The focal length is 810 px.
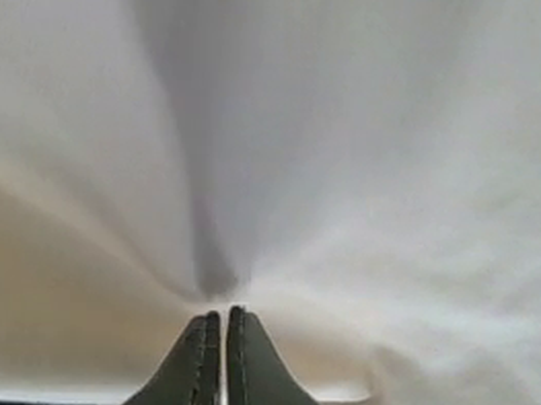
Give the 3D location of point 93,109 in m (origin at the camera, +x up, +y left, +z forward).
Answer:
(0.012, 0.023, 0.104)

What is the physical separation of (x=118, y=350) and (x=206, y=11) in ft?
0.255

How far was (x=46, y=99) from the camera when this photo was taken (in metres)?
0.104

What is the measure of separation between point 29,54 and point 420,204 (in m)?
0.055

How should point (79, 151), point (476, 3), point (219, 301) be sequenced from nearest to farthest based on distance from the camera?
point (476, 3)
point (79, 151)
point (219, 301)

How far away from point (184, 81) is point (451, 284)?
5.5cm

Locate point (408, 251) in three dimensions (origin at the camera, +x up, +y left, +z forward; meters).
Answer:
(-0.007, -0.020, 0.121)

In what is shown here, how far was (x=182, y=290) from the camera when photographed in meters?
0.136

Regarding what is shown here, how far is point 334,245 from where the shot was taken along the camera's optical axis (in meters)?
0.122

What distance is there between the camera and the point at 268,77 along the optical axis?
97 mm

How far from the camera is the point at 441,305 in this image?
0.429 feet

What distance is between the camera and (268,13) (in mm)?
89

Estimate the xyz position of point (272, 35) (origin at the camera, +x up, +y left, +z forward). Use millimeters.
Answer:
(19, 0, 92)

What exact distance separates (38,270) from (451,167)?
0.230ft

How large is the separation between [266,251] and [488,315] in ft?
0.122

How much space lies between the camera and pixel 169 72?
0.320 ft

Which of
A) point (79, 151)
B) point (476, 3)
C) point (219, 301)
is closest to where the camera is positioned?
point (476, 3)

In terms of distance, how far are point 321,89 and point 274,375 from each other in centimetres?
4.0

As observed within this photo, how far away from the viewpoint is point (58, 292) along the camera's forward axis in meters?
0.137

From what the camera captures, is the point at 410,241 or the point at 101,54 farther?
the point at 410,241

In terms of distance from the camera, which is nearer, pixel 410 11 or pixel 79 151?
pixel 410 11

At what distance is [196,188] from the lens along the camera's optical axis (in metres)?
0.114
